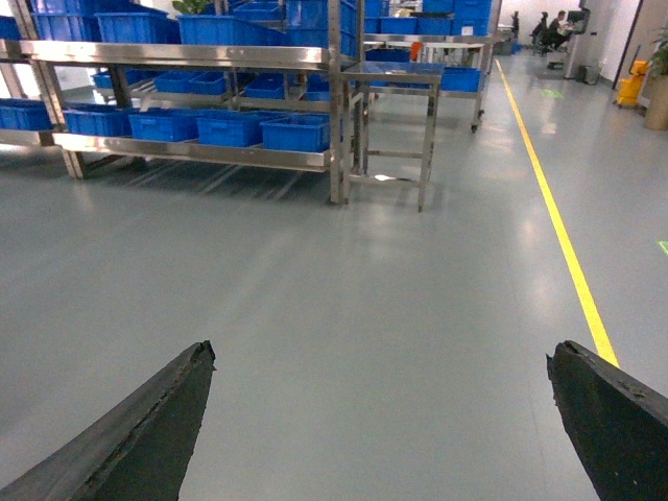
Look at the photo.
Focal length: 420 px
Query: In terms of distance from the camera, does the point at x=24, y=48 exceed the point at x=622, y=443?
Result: yep
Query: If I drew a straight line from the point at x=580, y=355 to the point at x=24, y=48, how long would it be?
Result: 3.37 m
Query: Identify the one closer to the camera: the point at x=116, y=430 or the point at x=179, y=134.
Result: the point at x=116, y=430
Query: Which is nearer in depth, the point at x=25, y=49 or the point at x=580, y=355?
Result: the point at x=580, y=355
